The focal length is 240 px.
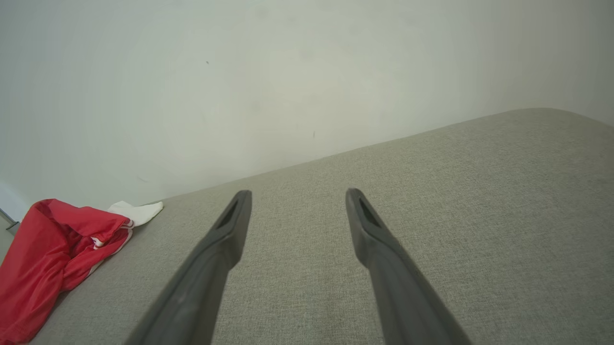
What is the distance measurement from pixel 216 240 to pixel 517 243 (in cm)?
24.0

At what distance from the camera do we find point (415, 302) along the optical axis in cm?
6.1

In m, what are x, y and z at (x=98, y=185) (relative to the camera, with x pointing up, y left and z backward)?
(-0.040, 0.669, -0.735)

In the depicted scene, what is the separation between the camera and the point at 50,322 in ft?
0.979

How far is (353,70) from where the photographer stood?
1.646ft

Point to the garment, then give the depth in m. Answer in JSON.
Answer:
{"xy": [53, 248], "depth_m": 0.360}

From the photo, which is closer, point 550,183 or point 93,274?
point 550,183

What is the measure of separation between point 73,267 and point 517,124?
72.0cm

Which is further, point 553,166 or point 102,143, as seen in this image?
point 102,143

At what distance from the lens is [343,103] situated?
538 millimetres

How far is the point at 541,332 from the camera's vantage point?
0.462 feet

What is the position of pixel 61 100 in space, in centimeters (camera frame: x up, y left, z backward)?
(19.9, 66.8, -60.8)

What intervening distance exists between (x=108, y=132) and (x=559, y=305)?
0.900 metres

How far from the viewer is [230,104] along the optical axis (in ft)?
1.857

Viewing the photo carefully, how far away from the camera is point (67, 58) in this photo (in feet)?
1.813

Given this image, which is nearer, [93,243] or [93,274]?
[93,274]

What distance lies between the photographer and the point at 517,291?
0.539 ft

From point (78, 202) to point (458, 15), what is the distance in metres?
1.205
